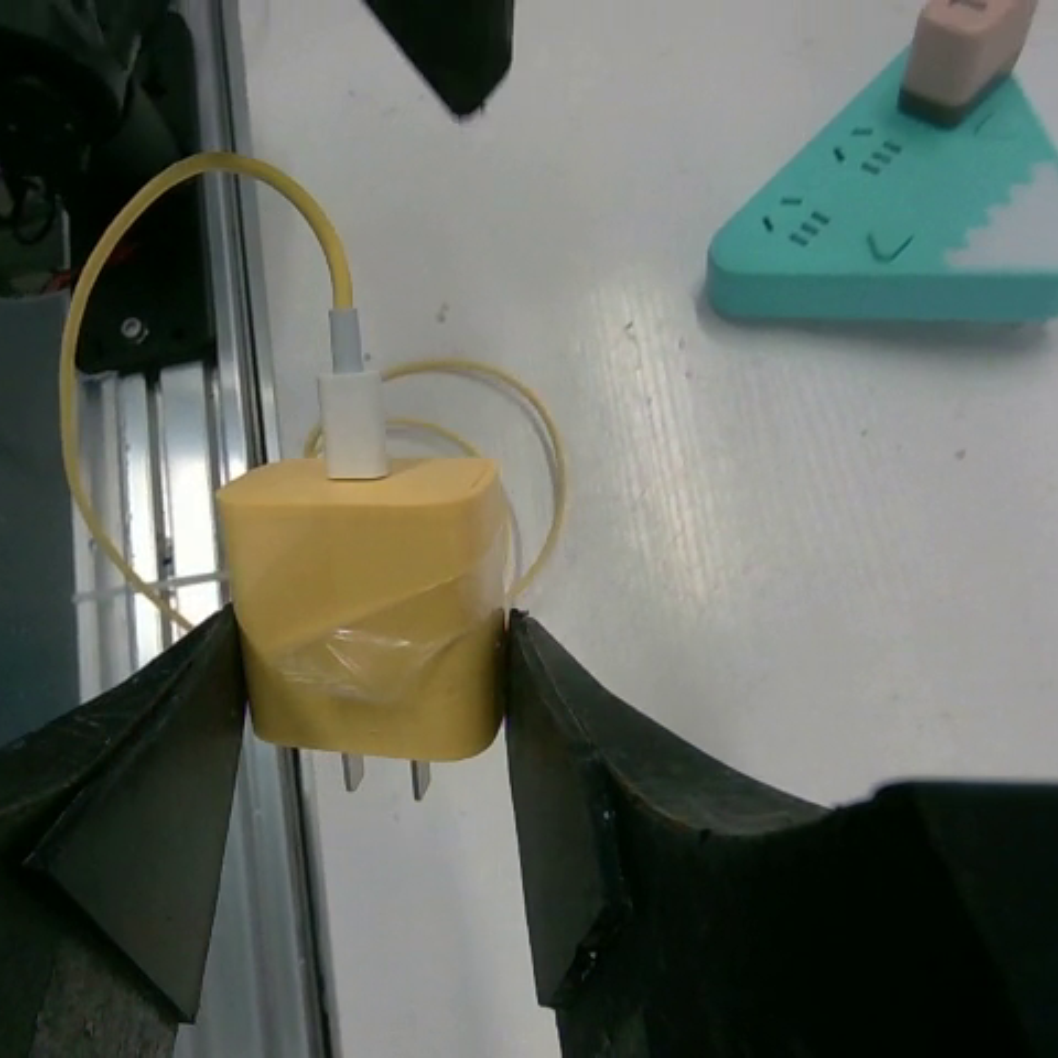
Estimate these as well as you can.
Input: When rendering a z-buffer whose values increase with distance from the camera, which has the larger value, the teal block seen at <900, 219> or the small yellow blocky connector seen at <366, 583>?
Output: the teal block
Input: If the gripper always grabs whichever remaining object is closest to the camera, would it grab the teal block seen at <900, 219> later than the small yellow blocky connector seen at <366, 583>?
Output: yes
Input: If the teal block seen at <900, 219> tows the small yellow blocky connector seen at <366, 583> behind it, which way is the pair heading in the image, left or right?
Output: right
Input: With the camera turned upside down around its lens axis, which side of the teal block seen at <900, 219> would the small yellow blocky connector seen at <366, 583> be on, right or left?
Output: right
